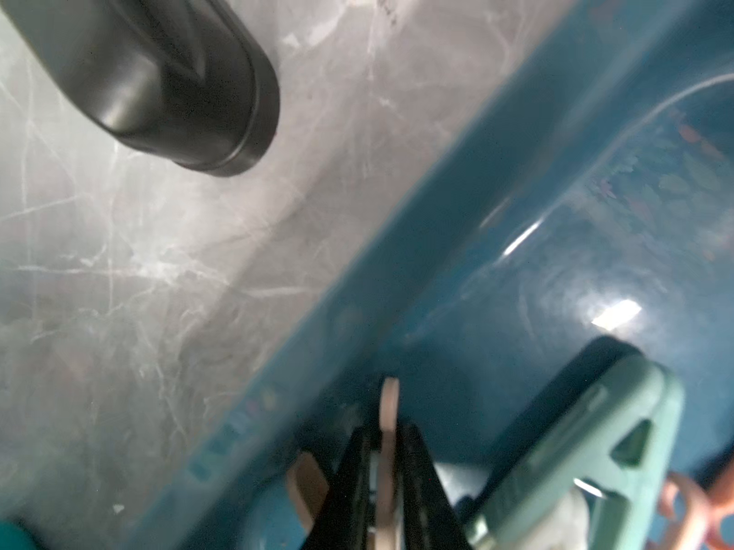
Distance from the pale clothespin at pixel (389, 395) to the blue tray at pixel (519, 214)?
Options: 2.3 inches | 8.2 inches | 4.3 inches | 1.2 inches
Answer:
2.3 inches
For my depth test, please say which of the spot at pixel (258, 184) and the spot at pixel (132, 346) is the farther object.
Options: the spot at pixel (132, 346) | the spot at pixel (258, 184)
Answer:
the spot at pixel (132, 346)
Please report the distance between the lens and the blue tray at pixel (519, 214).
Options: 3.0 inches | 1.4 inches
Answer:
3.0 inches
how far is it the spot at pixel (132, 346) to the spot at pixel (258, 184)
Options: 14.4 inches | 6.7 inches | 3.1 inches
Answer:
3.1 inches
Work out how far the spot at pixel (24, 503) is from the spot at pixel (689, 387).
Options: 10.2 inches | 4.0 inches | 6.3 inches | 16.3 inches
Answer:
10.2 inches
depth check: the spot at pixel (203, 50) vs the pale clothespin at pixel (389, 395), which is farther
Options: the pale clothespin at pixel (389, 395) | the spot at pixel (203, 50)
Answer:
the pale clothespin at pixel (389, 395)
